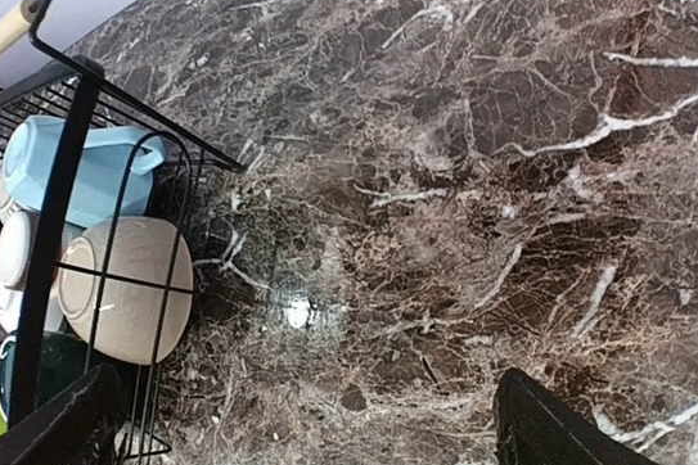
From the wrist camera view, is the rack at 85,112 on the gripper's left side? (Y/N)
Y.
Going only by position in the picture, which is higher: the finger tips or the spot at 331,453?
The finger tips.
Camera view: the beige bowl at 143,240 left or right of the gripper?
left
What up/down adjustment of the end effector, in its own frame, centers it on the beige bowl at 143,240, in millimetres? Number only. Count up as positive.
-74
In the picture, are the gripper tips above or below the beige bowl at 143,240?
Below.
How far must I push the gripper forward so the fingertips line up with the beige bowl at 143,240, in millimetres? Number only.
175
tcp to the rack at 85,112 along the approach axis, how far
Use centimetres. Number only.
14.0
